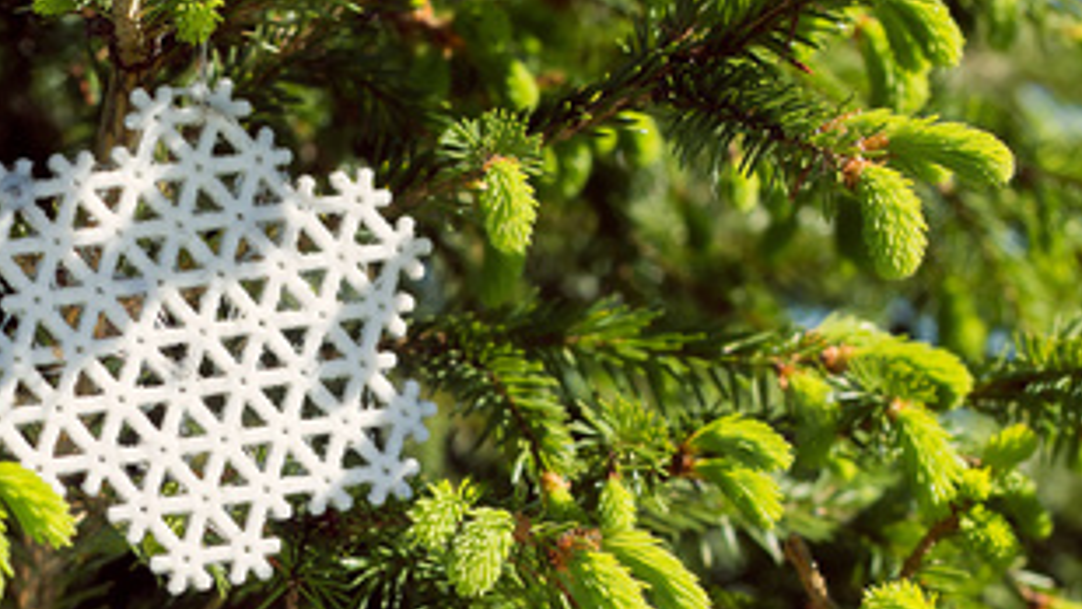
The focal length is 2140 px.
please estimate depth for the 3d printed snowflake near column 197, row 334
17 inches.

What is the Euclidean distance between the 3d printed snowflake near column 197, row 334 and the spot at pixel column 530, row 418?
3 inches.

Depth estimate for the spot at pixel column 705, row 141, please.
18 inches.

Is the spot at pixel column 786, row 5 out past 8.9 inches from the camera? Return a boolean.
True

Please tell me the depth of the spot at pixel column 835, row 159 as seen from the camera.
17 inches.

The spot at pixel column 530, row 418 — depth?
18 inches.

